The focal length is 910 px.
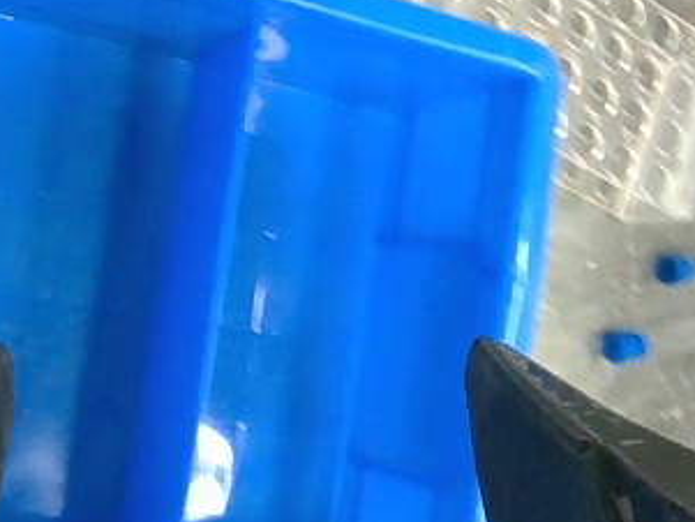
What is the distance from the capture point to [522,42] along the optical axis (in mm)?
273

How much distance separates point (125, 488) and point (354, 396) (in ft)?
0.294

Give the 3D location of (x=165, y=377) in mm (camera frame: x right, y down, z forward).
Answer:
(-58, 37, 283)

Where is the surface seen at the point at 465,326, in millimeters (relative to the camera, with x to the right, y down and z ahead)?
(36, 20, 288)

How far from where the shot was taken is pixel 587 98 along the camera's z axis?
0.392 meters

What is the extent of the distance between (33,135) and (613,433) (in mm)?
229

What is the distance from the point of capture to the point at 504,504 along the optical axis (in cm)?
12.9

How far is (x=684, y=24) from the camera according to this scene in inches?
16.47

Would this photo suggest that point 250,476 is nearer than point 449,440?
No

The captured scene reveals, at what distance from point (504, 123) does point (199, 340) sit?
4.53 inches

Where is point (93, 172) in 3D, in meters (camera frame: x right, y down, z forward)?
(-0.084, -0.029, 0.292)

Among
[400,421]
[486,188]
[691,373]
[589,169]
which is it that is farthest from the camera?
[691,373]

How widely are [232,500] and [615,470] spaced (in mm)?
243

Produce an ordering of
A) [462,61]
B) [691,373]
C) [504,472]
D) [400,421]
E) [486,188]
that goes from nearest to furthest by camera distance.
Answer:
[504,472] → [462,61] → [486,188] → [400,421] → [691,373]

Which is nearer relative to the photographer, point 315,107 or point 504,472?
point 504,472

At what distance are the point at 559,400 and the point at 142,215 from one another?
211mm

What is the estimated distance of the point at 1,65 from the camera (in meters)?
0.277

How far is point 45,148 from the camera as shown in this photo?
0.284 meters

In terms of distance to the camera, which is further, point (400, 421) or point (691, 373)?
point (691, 373)

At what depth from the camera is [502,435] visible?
0.130 meters

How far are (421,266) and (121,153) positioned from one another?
0.109 meters

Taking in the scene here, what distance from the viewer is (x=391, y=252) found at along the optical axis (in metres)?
0.332

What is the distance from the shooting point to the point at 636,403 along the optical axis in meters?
0.412
